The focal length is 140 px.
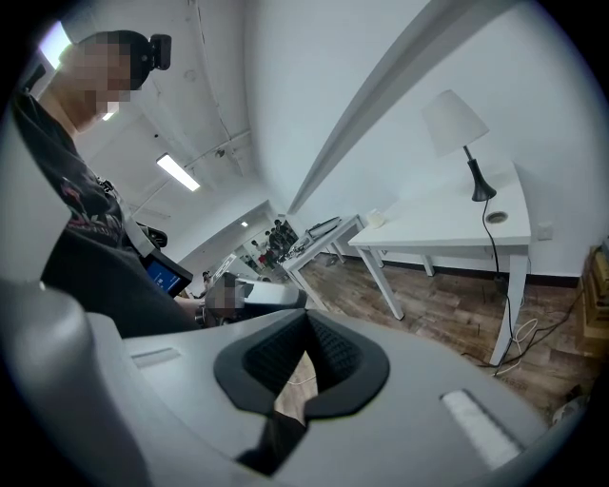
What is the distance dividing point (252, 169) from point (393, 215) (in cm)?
386.3

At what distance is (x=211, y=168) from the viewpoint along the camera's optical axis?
2.632 meters

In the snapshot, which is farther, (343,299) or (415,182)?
(343,299)

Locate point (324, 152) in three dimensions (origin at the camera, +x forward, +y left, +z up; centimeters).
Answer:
(124.3, -15.9, 83.2)

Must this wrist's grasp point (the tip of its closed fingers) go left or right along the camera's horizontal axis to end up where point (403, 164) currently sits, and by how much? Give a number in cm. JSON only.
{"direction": "right", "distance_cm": 64.3}

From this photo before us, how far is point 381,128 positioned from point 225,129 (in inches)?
92.25

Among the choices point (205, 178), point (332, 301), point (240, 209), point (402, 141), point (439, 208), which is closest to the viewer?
point (439, 208)

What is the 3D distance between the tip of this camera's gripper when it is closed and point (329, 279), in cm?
223.6

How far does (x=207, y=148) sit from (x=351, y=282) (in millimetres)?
3270

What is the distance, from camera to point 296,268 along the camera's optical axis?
130.4 centimetres

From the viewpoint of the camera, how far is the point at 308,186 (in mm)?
2121

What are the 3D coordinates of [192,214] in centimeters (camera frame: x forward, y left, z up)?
(311.1, 298.1, 65.1)

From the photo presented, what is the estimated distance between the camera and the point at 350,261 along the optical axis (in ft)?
7.586

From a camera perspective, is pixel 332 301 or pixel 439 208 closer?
pixel 439 208

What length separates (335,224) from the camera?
1644 millimetres

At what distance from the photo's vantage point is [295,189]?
2.218 m

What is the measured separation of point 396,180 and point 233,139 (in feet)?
8.907

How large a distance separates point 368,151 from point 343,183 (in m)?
0.507

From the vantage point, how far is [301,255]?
1.411 m

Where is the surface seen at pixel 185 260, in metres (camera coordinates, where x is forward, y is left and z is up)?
(3.167, 3.315, -0.561)

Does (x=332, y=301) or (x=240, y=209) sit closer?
(x=332, y=301)

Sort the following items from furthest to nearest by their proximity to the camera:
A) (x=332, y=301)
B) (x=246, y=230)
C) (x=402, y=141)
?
1. (x=246, y=230)
2. (x=332, y=301)
3. (x=402, y=141)

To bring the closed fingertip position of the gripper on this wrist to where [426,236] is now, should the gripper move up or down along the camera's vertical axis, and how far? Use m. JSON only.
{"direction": "up", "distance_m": 0.063}

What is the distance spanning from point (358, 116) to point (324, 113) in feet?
0.827

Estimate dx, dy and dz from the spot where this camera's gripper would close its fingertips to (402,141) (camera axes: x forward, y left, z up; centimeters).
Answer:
(57.2, -59.3, 65.7)

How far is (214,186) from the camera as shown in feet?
10.466

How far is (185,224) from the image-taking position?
9.993ft
